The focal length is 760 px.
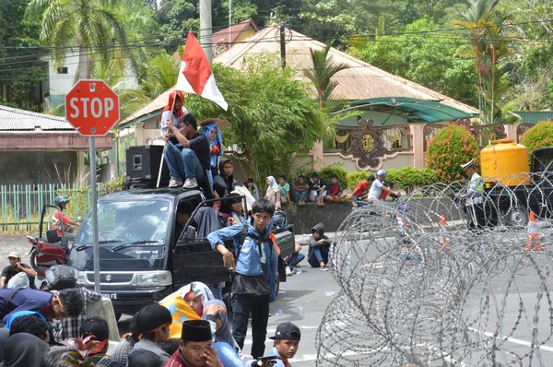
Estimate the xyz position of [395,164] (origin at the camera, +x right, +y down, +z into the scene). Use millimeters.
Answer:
(4021, -637, 25438)

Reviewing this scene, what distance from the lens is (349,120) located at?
33.2 m

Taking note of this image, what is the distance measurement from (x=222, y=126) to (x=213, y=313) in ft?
30.9

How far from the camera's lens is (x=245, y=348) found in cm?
944

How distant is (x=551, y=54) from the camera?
39812 mm

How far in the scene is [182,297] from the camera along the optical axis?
6.21m

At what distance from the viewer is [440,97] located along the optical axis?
113 ft

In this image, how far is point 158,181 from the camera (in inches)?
461

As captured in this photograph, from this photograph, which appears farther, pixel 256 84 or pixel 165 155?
pixel 256 84

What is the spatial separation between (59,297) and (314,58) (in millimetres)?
21566

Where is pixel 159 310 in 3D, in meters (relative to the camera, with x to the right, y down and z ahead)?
(-0.81, 0.88, 5.26)

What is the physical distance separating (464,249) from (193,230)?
4.82 m

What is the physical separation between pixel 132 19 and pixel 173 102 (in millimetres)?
46280

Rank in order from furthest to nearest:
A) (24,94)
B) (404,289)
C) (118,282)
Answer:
(24,94)
(118,282)
(404,289)

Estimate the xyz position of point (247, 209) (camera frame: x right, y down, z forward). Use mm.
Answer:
(-469, 424, 12188)

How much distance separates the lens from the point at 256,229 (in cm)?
745

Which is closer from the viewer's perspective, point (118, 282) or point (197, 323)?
point (197, 323)

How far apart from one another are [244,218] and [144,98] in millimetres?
30692

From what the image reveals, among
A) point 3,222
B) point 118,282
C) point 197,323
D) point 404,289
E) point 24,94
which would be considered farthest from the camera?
point 24,94

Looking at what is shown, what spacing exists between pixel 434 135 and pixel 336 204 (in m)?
5.47

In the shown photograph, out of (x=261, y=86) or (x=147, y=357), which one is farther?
(x=261, y=86)

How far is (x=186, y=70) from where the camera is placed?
12766 mm

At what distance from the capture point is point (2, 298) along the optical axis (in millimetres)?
7145
